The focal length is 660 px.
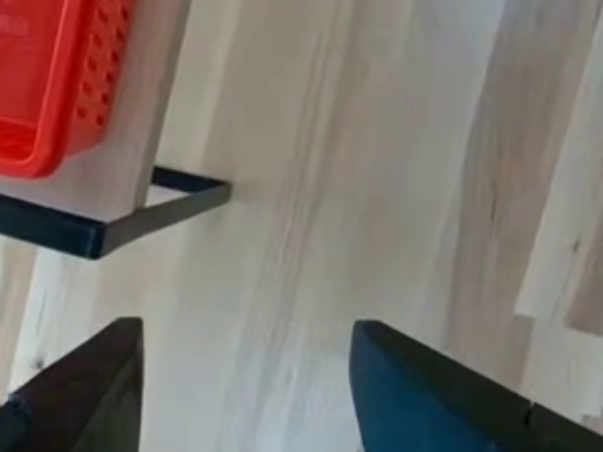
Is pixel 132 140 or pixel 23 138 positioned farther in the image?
pixel 132 140

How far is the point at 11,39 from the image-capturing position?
0.223 metres

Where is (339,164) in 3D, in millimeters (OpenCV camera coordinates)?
(19, -33, 364)

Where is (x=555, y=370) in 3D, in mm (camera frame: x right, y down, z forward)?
(127, 74, 354)

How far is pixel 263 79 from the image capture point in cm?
36.7

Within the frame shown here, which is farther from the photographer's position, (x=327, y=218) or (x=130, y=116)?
(x=327, y=218)

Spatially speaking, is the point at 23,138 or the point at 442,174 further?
the point at 442,174

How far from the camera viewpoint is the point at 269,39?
1.204ft

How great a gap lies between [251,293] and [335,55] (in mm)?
139

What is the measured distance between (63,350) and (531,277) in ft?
0.874

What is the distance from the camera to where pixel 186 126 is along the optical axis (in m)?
0.372

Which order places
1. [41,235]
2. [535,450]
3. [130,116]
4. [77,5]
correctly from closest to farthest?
[535,450]
[77,5]
[41,235]
[130,116]

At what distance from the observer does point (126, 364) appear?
8.4 centimetres

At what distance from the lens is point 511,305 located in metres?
0.355

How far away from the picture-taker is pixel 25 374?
38.3 centimetres

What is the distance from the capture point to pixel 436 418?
0.263 feet

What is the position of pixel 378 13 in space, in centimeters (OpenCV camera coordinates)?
(3.9, -11.4, 36.1)

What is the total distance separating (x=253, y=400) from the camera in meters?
0.369

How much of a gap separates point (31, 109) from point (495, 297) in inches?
9.81

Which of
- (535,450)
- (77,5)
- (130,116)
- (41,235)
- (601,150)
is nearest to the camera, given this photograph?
(535,450)

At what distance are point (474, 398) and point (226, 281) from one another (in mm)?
297

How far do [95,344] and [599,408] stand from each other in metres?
0.326

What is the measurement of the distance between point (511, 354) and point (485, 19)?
0.173 meters
